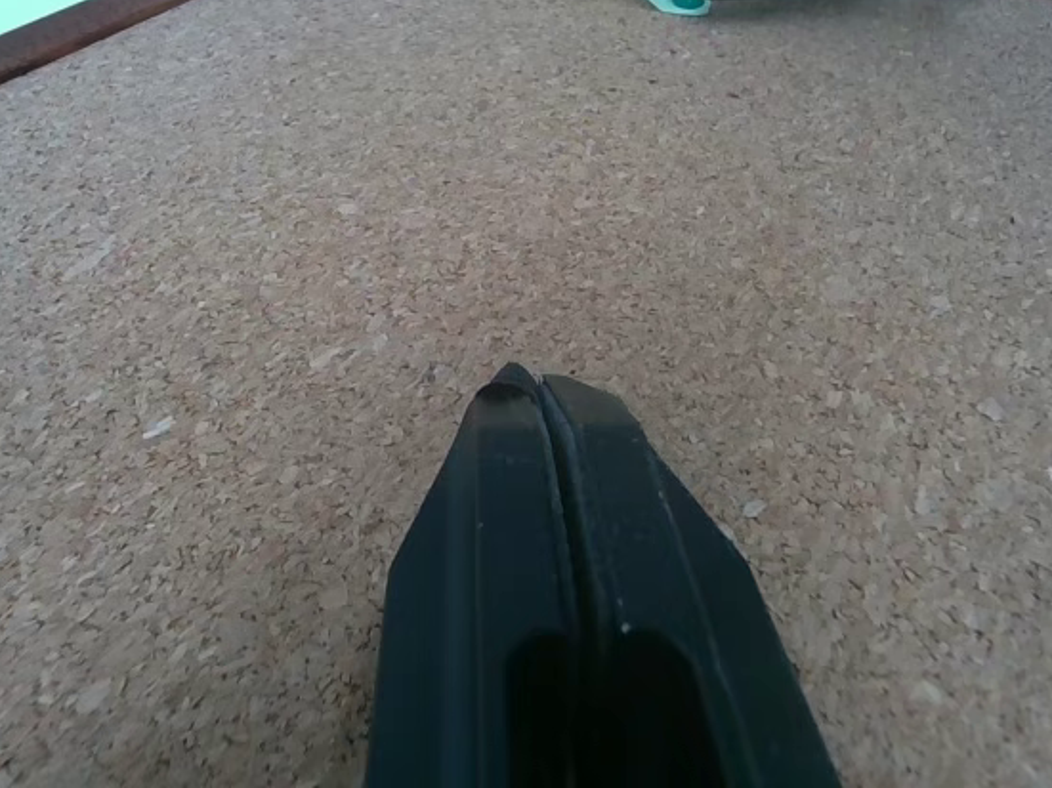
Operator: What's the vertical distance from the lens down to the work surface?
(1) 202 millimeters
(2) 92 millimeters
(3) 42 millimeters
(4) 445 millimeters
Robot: 2
